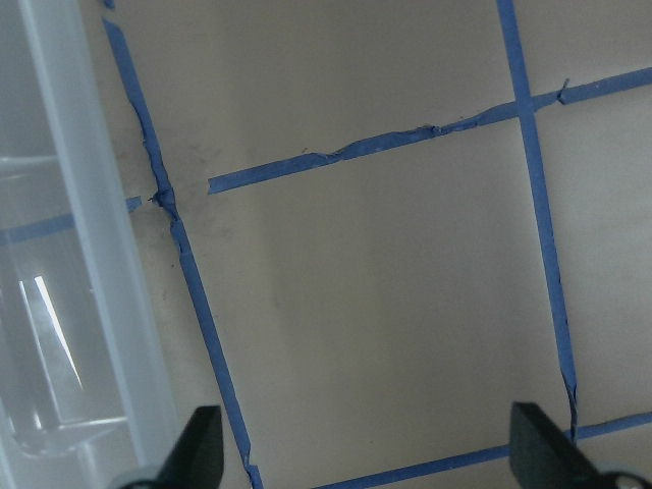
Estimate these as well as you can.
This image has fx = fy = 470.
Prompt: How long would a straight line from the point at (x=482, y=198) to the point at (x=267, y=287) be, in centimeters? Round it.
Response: Approx. 16 cm

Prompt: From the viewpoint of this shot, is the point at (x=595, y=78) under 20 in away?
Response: Yes

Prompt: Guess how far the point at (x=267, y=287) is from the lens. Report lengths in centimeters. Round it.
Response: Approx. 32 cm

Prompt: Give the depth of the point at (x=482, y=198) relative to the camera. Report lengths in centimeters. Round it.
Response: Approx. 31 cm

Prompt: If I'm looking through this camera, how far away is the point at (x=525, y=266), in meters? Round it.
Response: Approx. 0.32 m

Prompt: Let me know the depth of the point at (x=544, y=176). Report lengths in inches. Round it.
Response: Approx. 12 in

